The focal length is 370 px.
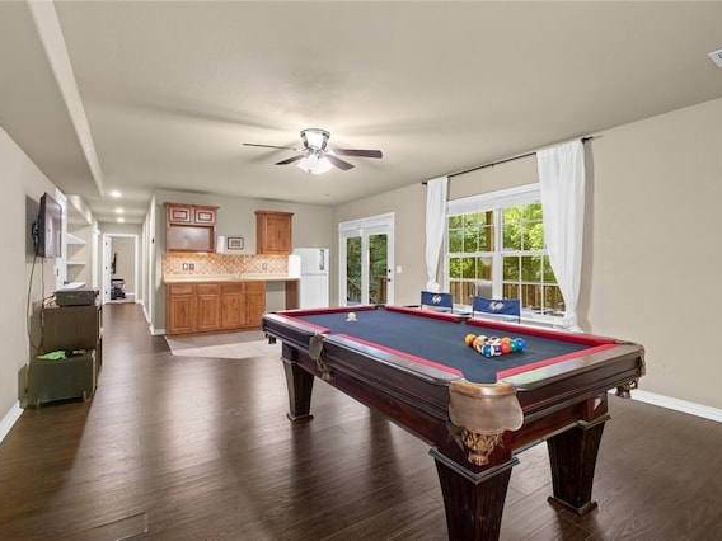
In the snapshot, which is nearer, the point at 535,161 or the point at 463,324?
the point at 463,324

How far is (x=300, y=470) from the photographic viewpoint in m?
2.20

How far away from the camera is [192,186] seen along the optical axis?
621 centimetres

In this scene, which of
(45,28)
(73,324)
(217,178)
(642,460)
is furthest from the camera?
(217,178)

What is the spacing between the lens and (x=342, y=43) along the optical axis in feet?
7.30

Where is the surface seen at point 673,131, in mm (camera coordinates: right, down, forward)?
(2734, -1219, 3145)

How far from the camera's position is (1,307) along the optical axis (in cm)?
277

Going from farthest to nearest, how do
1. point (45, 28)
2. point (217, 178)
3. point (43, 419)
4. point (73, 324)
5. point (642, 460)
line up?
point (217, 178) → point (73, 324) → point (43, 419) → point (642, 460) → point (45, 28)

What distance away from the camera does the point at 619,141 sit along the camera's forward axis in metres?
3.50

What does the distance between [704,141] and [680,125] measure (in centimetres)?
25

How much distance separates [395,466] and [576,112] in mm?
3208

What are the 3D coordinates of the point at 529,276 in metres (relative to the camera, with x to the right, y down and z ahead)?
(2.03, 0.07, 4.37)

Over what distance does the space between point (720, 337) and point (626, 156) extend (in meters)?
1.76

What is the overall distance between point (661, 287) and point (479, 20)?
2.84 metres

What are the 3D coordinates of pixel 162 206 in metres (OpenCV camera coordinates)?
(-3.50, -1.13, 6.58)

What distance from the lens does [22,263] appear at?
328 centimetres

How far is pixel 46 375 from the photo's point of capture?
3.23 m

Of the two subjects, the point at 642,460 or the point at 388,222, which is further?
the point at 388,222

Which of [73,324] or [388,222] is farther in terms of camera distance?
[388,222]

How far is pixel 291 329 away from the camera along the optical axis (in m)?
2.45

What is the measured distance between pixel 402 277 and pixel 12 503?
513cm

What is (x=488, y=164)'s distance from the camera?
4755 mm

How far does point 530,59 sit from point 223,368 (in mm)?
4169
